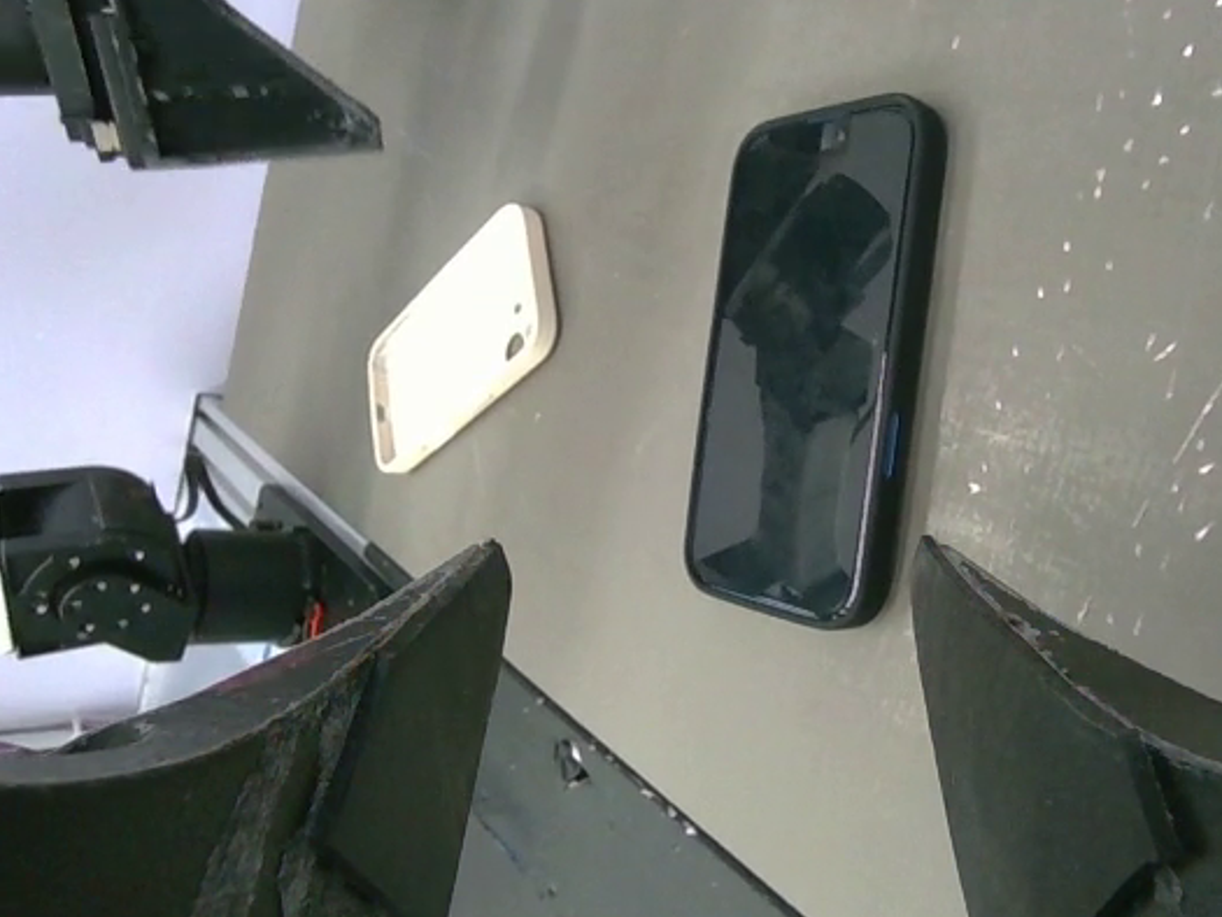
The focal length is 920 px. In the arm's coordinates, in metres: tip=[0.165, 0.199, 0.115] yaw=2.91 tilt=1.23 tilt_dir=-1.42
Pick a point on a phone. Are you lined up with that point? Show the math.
Phone: pixel (834, 196)
Where the gripper would land if it went straight down: (1026, 581)
Gap right in the image: about -0.045 m
Gap up in the image: about 0.112 m
Image right, in the arm's axes = (cos(yaw), sin(yaw)) = (cos(2.91), sin(2.91)) = (-0.973, 0.230)
Image up, in the arm's axes = (-sin(yaw), cos(yaw)) = (-0.230, -0.973)
Move = gap right * image right + gap up * image up = -0.045 * (-0.973, 0.230) + 0.112 * (-0.230, -0.973) = (0.018, -0.119) m
Target = tip + move = (0.165, 0.199) + (0.018, -0.119) = (0.183, 0.080) m
Length of the move = sqrt(0.018^2 + (-0.119)^2) = 0.120 m
Lined up (within 0.02 m)? 0.120 >= 0.02, so no
